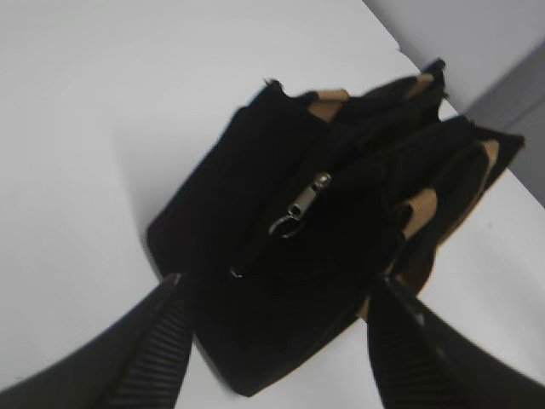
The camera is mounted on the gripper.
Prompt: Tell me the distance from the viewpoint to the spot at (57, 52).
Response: 391 mm

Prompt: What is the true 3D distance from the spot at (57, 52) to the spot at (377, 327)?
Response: 399 mm

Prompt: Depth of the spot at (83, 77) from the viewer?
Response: 387 mm

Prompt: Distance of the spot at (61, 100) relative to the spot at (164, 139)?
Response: 91 mm

